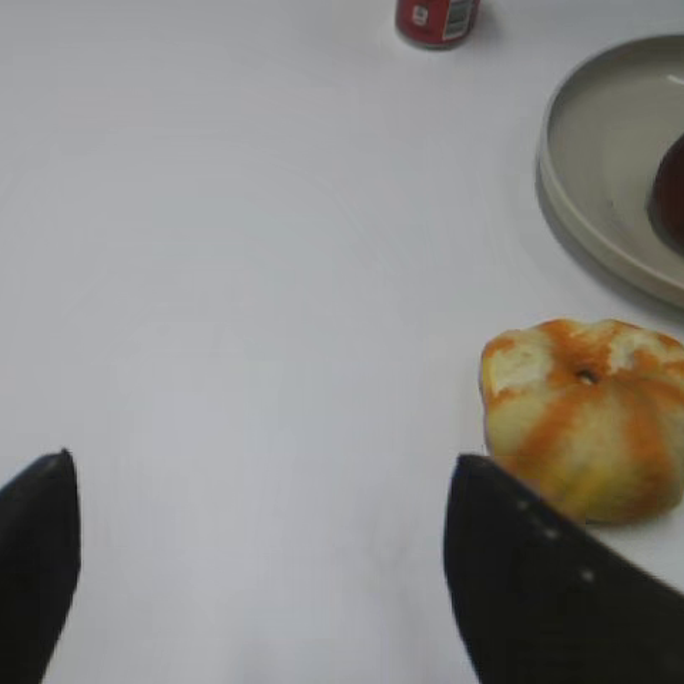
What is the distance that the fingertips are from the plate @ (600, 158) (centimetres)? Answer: 41.0cm
